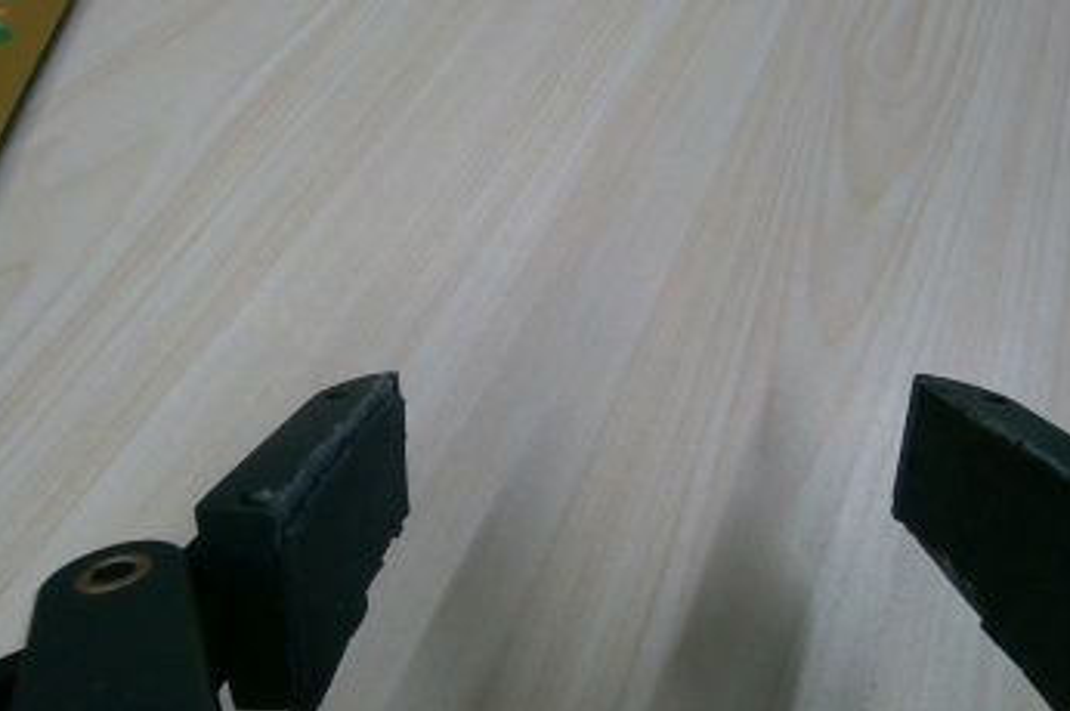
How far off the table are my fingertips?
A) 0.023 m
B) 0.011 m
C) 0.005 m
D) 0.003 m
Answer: A
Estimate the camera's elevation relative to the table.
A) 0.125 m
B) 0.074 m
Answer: A
